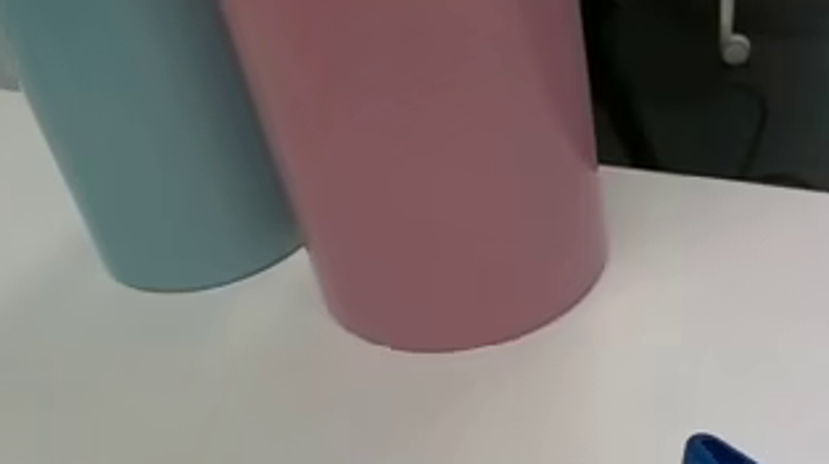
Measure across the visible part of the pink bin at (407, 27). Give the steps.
True size ≈ 14.1 cm
Edges: (256, 102), (581, 41)
Size in pixels = √((581 − 256)² + (102 − 41)²) = 331 px
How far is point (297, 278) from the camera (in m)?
0.563
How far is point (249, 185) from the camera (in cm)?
55.4
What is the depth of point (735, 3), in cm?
250.4
